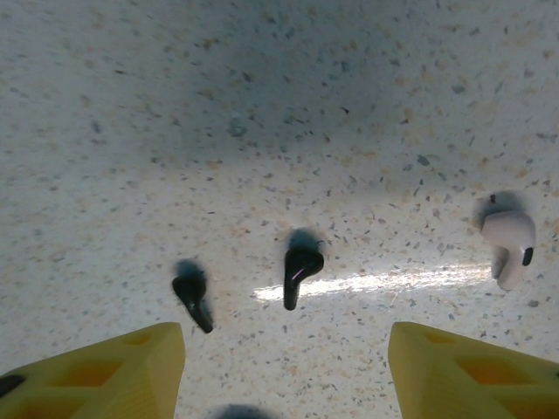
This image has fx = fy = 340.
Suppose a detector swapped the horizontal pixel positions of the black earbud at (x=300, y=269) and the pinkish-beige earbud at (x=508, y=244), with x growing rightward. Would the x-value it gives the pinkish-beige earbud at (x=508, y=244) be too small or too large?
Too small
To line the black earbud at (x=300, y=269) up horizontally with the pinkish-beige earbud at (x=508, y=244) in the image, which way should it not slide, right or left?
Left
